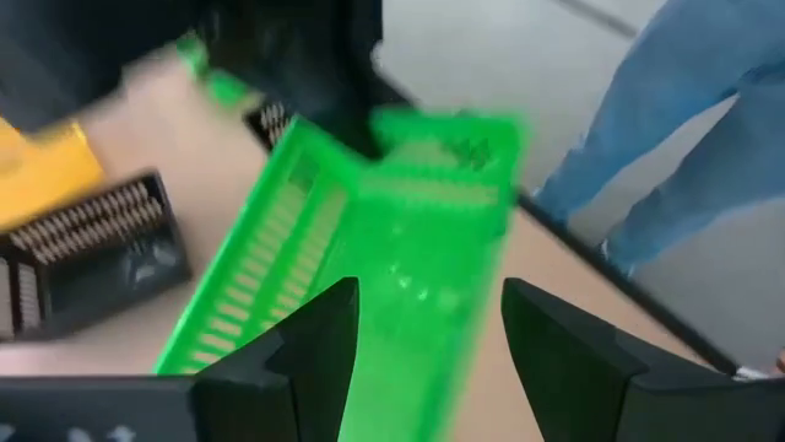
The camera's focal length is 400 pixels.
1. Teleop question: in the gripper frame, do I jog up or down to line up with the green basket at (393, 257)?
down
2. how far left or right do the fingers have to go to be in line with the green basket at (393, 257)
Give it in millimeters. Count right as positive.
-12
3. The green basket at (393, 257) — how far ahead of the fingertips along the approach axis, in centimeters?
8.6
